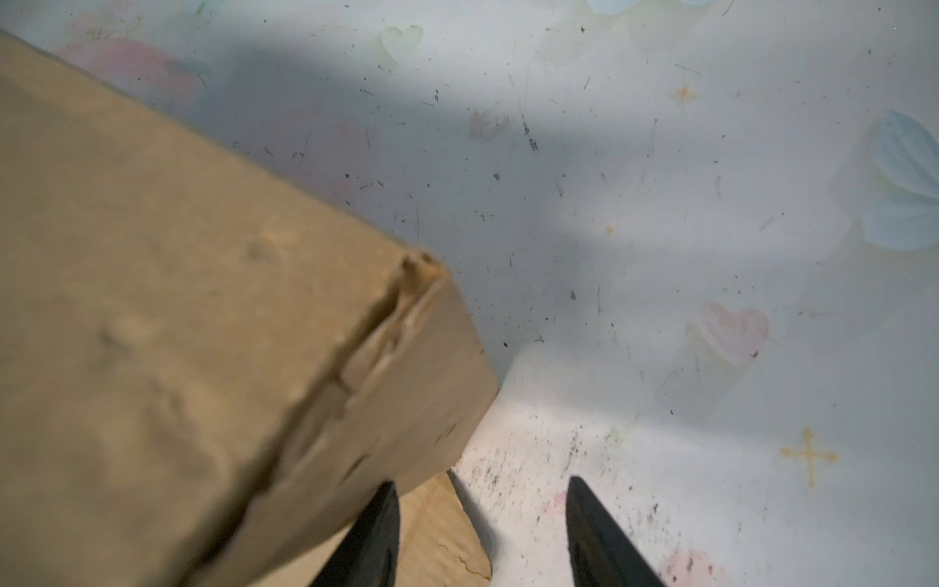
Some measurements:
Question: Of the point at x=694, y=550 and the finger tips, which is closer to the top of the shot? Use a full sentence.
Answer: The finger tips are nearer the top of the shot than the point at x=694, y=550.

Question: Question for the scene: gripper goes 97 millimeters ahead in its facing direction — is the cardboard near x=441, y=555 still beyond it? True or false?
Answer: false

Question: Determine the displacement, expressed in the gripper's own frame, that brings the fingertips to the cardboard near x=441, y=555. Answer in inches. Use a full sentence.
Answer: In the end effector's own frame, reaching the cardboard near x=441, y=555 takes a move of 0.7 inches to the left, 4.2 inches down and 1.7 inches forward.

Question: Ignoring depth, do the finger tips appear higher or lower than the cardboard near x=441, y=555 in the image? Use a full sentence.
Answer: The finger tips are higher in the image.

